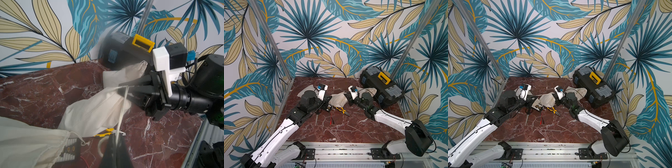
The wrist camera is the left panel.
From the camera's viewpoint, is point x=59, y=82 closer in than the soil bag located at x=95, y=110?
No.
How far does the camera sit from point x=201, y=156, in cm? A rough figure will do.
Roughly 40 cm from the viewpoint.
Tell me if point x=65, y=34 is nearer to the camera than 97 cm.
Yes.
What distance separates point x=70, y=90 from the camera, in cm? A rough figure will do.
Roughly 48 cm from the viewpoint.
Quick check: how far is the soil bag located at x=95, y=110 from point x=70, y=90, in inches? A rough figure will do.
That's roughly 11 in.
